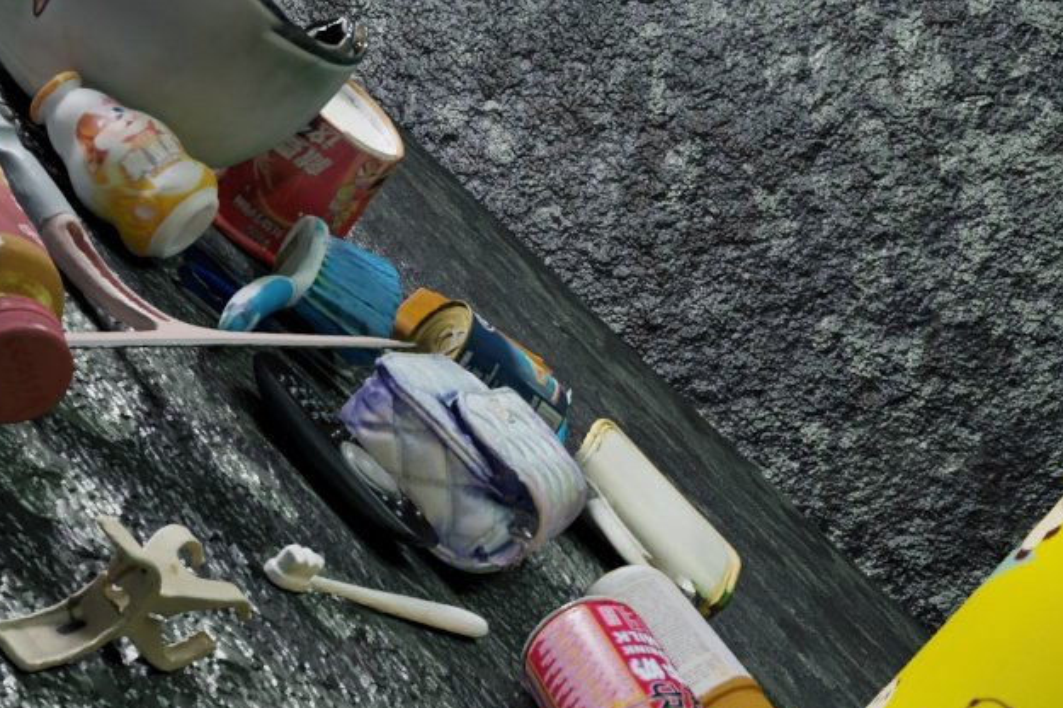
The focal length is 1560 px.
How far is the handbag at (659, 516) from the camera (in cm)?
118.0
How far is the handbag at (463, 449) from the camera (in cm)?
90.2
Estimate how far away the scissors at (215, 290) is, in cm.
93.4
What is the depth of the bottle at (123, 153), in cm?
85.1
